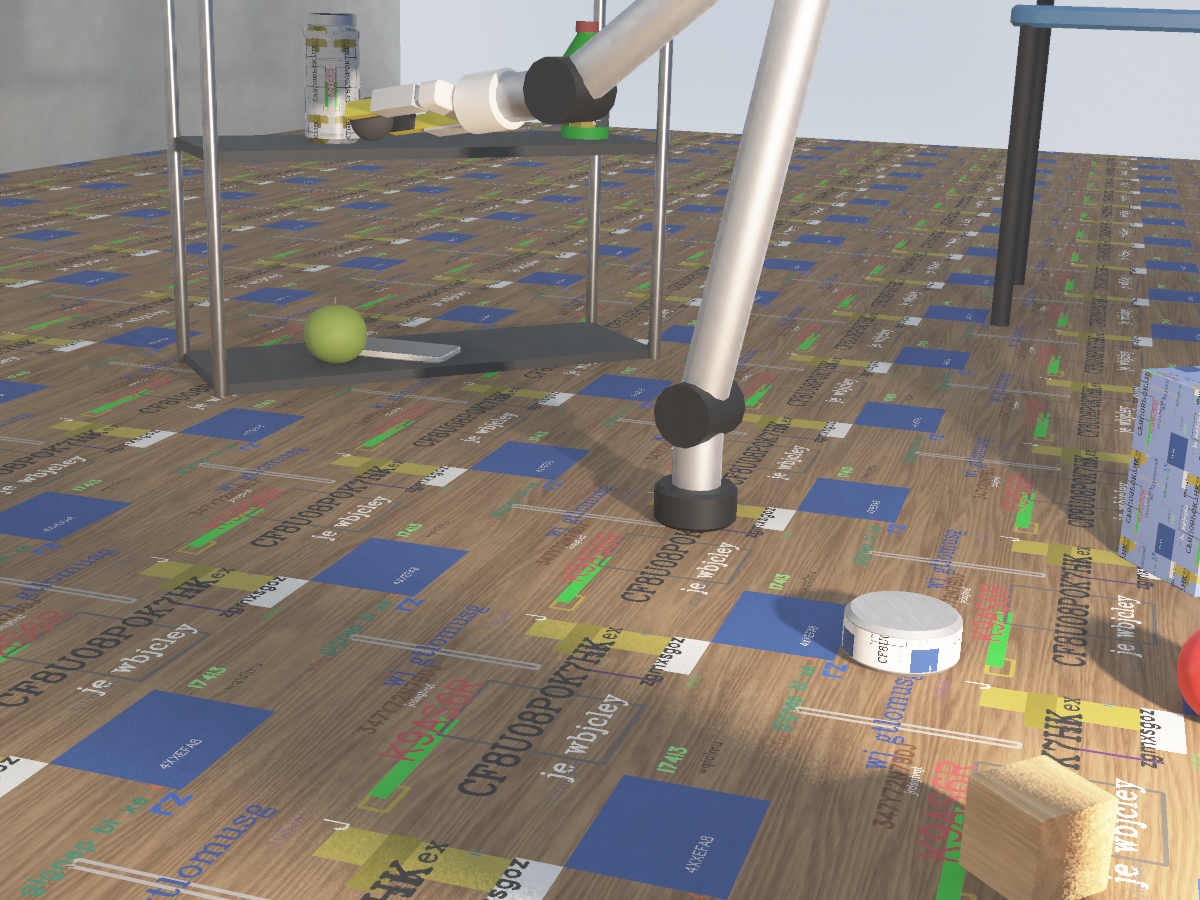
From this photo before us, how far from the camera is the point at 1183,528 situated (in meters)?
1.280

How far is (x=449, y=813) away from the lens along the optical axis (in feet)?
2.971

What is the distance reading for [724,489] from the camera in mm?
1400

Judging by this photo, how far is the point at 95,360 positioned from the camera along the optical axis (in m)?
1.950

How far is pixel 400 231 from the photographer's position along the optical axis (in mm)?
3052

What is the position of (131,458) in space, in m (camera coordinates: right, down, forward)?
(-0.467, 0.008, 1.557)

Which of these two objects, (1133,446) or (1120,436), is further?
(1120,436)

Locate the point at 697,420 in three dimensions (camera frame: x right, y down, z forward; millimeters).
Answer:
(85, -26, 1363)

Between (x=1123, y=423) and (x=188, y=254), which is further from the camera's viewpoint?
(x=188, y=254)

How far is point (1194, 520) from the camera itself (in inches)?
49.89

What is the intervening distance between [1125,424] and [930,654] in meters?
0.809

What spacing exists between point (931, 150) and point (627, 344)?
327.1cm

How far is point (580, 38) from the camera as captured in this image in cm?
198.3

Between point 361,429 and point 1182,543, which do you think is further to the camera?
point 361,429

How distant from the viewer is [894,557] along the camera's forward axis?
4.412 feet

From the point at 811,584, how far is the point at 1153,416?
0.323 m

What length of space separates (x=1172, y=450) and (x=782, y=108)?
42.7 cm
